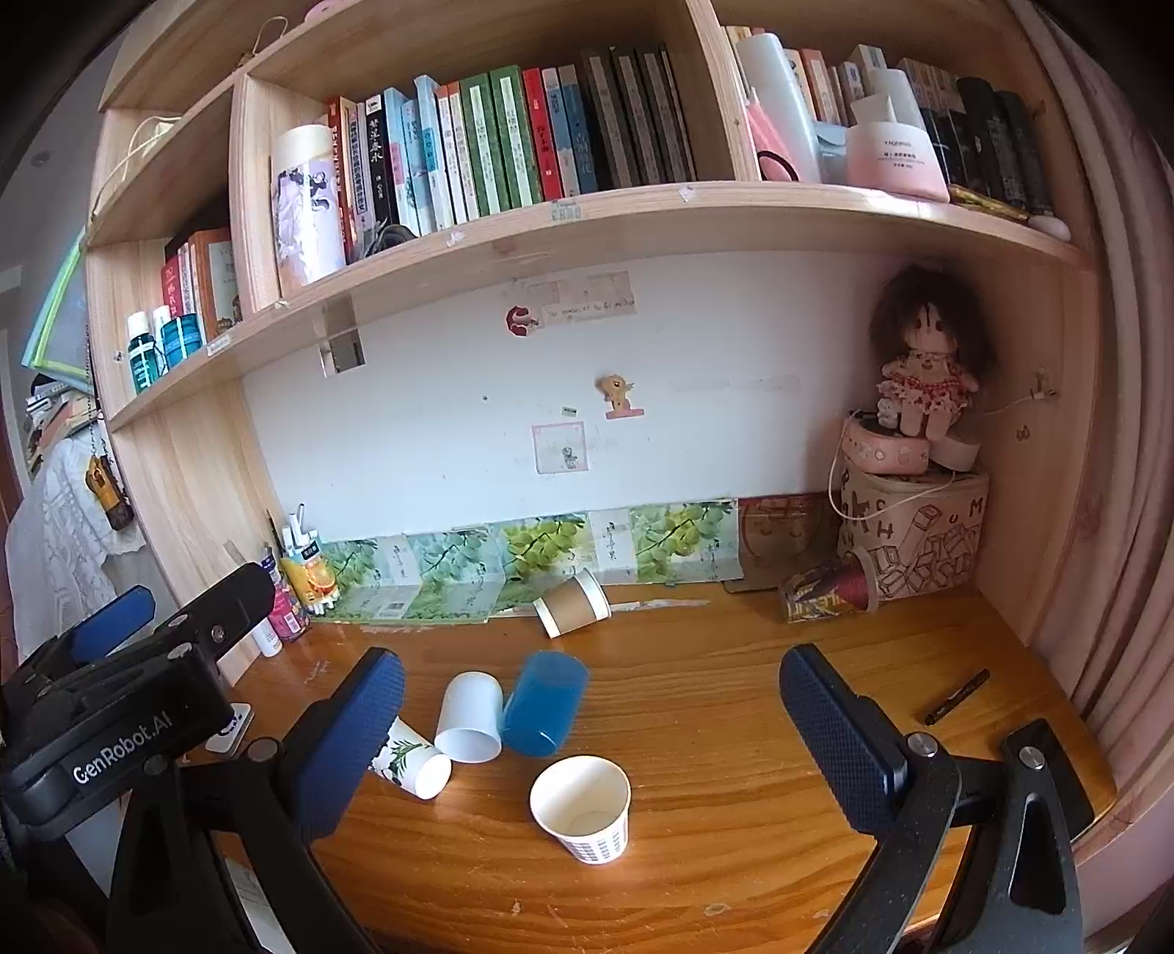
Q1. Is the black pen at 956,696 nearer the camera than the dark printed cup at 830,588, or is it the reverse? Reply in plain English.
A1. Measured from the camera, the closer of the black pen at 956,696 and the dark printed cup at 830,588 is the black pen.

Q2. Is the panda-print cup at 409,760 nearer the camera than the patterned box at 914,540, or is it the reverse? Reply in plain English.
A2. Measured from the camera, the closer of the panda-print cup at 409,760 and the patterned box at 914,540 is the panda-print cup.

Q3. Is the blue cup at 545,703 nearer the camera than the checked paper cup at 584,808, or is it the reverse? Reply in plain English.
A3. Measured from the camera, the closer of the blue cup at 545,703 and the checked paper cup at 584,808 is the checked paper cup.

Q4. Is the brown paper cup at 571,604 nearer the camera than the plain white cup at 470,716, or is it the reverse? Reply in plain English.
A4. Measured from the camera, the closer of the brown paper cup at 571,604 and the plain white cup at 470,716 is the plain white cup.

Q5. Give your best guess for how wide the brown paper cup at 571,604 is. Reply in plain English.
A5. Measured across, the brown paper cup at 571,604 comes to 8.5cm.

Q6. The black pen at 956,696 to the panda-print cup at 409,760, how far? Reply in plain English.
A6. The vector from the black pen at 956,696 to the panda-print cup at 409,760 has a length of 54.4cm.

